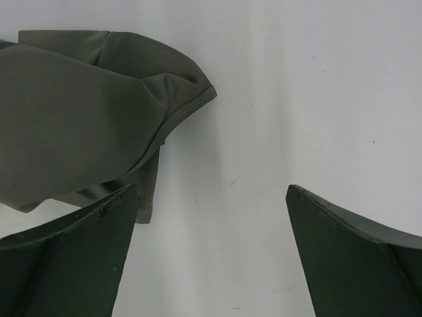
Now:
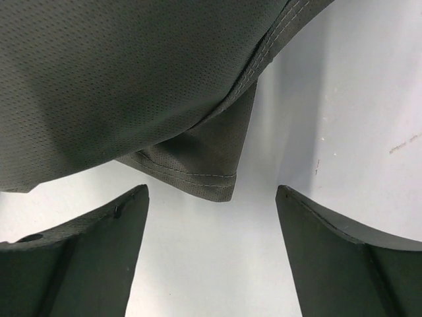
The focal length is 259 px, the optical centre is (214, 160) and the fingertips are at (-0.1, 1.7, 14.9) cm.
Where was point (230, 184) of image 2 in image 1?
[149, 211]
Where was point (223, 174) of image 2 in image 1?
[144, 205]
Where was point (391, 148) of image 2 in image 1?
[230, 183]
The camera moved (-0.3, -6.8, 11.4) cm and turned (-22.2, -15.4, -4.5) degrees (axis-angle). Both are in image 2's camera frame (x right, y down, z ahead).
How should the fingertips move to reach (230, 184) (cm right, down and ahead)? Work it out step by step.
Same point in image 1: (149, 211)
Lens distortion: small
Without the rotation = (149, 211) rotated by (22.2, 15.4, 4.5) degrees = (221, 106)
Disparity in y = 106 − 184 = -78 px
Pixels from centre = 106 − 160 = -54 px
Depth = (focal length × move down − pixels from centre × move ahead) / disparity = (259 × (-6.8) − (-54) × 11.4) / (-78) = (-1761.2 − (-615.6)) / (-78) = -1145.6 / (-78) = 14.7 cm
Right of the camera = (x − centre x) × depth / focal length = (230 − 214) × 14.7 / 259 = 0.9 cm
Down from the camera = (y − centre y) × depth / focal length = (184 − 160) × 14.7 / 259 = 1.4 cm
From the fingertips = (right, down, depth) − fingertips = (0.9, 1.4, 14.7) − (-0.1, 1.7, 14.9) = (1.0, -0.3, -0.2) cm
Between the fingers? yes
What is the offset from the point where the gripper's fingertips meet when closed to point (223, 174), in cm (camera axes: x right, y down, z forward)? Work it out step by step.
Same point in image 1: (144, 205)
Lens distortion: small
Without the rotation = (144, 205) rotated by (22.2, 15.4, 4.5) degrees = (216, 100)
Disparity in y = 100 − 174 = -74 px
Pixels from centre = 100 − 160 = -60 px
Depth = (focal length × move down − pixels from centre × move ahead) / disparity = (259 × (-6.8) − (-60) × 11.4) / (-74) = (-1761.2 − (-684)) / (-74) = -1077.2 / (-74) = 14.6 cm
Right of the camera = (x − centre x) × depth / focal length = (223 − 214) × 14.6 / 259 = 0.5 cm
Down from the camera = (y − centre y) × depth / focal length = (174 − 160) × 14.6 / 259 = 0.8 cm
From the fingertips = (right, down, depth) − fingertips = (0.5, 0.8, 14.6) − (-0.1, 1.7, 14.9) = (0.6, -0.9, -0.3) cm
Between the fingers? yes
